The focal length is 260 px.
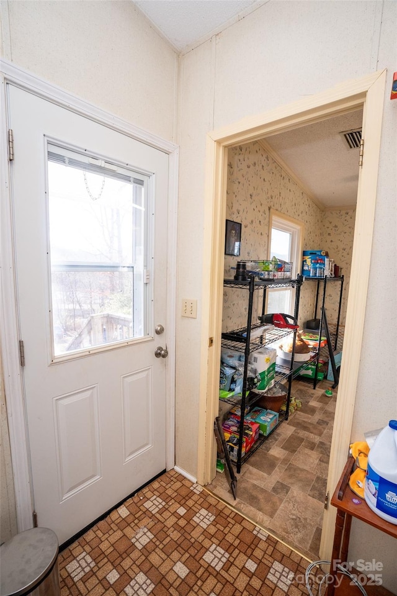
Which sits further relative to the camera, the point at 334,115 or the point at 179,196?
the point at 179,196

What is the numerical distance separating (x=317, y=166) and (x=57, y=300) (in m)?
3.01

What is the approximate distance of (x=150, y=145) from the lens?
148 centimetres

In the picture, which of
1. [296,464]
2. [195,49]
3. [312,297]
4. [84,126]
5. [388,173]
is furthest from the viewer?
[312,297]

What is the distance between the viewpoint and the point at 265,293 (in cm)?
261

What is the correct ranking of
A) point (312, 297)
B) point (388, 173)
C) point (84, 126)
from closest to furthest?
point (388, 173) < point (84, 126) < point (312, 297)

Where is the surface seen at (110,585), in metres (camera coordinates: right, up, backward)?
(-0.39, -1.28, -1.16)

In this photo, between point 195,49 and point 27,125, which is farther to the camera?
point 195,49

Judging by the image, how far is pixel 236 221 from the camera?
7.04ft

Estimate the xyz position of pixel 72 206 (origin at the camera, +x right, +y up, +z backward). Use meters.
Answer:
(-0.60, 0.43, -1.23)

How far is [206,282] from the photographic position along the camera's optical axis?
156cm

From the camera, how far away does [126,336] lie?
1507mm

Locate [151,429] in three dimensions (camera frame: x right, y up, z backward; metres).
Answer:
(-0.31, -0.85, -1.69)

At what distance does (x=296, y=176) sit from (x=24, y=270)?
3194mm

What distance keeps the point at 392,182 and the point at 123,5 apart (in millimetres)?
1500

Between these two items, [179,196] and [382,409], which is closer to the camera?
[382,409]

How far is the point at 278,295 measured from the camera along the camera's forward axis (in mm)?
3283

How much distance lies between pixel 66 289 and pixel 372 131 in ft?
4.73

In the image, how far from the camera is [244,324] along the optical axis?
2.42m

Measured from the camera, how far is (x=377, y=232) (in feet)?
3.37

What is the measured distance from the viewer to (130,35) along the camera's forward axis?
1311mm

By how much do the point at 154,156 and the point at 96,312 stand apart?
949mm

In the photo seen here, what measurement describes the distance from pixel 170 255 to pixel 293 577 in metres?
1.74
